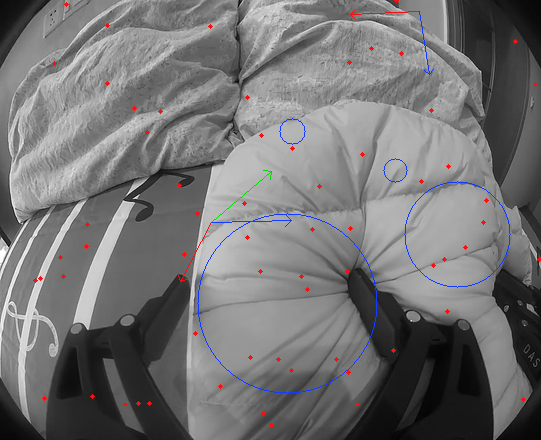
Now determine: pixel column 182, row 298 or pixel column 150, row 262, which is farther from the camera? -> pixel column 150, row 262
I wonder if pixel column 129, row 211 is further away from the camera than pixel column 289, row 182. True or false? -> true
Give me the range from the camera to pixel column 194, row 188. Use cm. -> 24.6
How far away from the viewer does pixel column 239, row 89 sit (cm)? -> 26.7
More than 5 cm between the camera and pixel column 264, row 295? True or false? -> true
